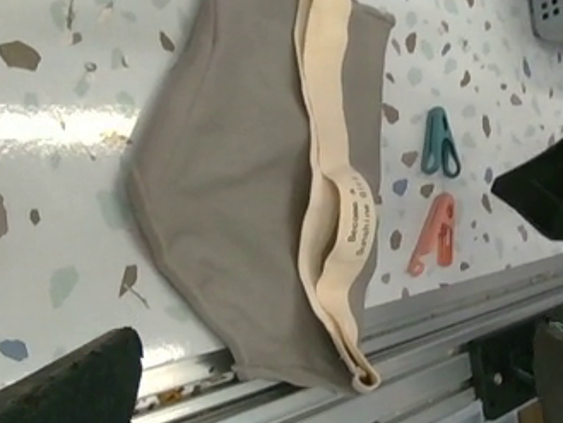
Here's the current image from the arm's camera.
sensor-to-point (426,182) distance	53.2 cm
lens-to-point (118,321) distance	36.5 cm
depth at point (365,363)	41.6 cm
